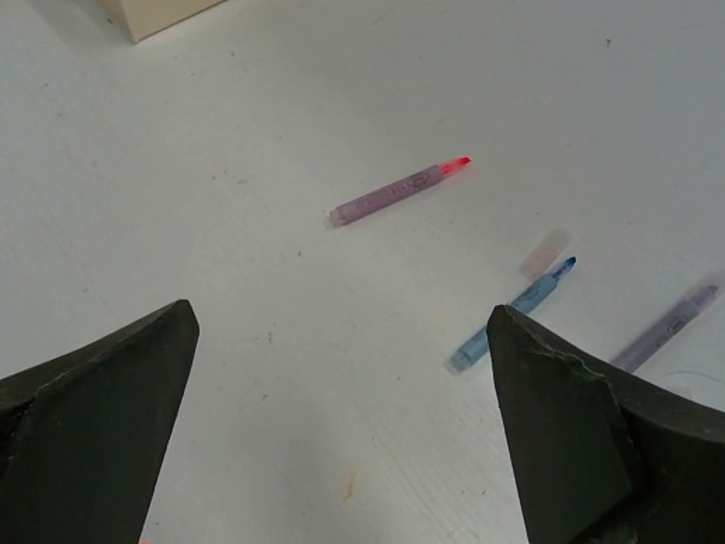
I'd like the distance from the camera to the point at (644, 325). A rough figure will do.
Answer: Around 32 cm
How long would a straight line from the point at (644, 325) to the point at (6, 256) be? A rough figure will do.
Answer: Around 38 cm
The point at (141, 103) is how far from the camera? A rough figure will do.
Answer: Around 39 cm
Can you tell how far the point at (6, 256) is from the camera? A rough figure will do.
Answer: Around 32 cm
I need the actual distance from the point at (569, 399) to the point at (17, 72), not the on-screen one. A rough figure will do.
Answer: Around 45 cm
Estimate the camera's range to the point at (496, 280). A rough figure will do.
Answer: Around 33 cm
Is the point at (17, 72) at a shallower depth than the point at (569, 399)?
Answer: No
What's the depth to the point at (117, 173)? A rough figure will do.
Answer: Around 36 cm
